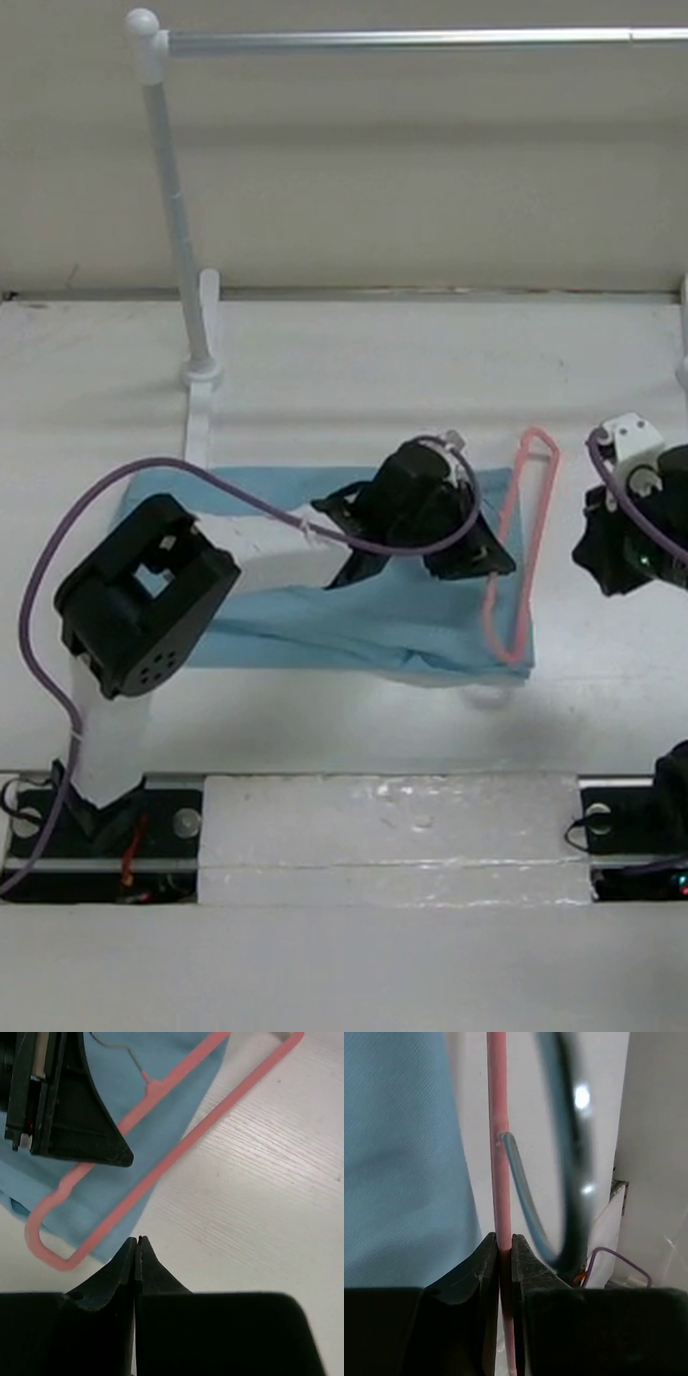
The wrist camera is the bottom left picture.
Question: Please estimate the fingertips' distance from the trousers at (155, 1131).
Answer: 7.3 in

